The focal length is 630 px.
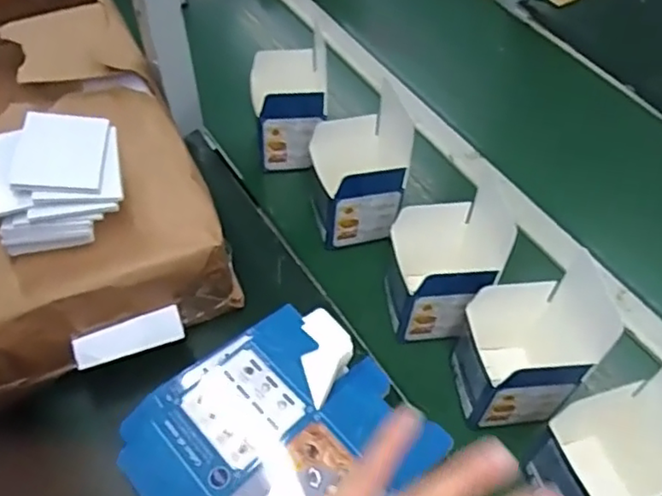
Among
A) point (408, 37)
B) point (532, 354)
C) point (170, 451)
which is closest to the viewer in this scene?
point (170, 451)

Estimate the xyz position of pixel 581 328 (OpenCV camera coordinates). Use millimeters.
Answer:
(264, 85, 666)

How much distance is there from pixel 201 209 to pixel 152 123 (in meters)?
0.13

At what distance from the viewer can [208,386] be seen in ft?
1.51

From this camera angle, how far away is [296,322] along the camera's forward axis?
496mm

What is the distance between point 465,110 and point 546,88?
11.7cm

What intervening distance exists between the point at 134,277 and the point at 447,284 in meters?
0.28

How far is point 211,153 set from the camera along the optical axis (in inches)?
30.81

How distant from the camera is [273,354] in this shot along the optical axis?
1.558ft

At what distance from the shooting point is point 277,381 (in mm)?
461

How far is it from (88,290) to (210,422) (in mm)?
192

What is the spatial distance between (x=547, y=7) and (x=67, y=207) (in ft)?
2.52

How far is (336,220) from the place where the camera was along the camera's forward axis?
672 mm

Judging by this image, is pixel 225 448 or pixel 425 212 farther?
pixel 425 212

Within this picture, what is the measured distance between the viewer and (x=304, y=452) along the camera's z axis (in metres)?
0.43

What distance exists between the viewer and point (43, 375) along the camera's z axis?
0.57 meters

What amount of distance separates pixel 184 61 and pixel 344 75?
0.843 feet

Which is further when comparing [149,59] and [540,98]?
[540,98]

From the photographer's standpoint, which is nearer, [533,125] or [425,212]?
[425,212]

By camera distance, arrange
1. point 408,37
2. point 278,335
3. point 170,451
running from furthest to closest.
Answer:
point 408,37
point 278,335
point 170,451

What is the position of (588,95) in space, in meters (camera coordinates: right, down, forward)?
(0.360, -0.214, 0.884)

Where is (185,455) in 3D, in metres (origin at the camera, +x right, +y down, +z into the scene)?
(-0.100, 0.142, 0.429)

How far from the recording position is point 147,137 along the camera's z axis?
651 mm
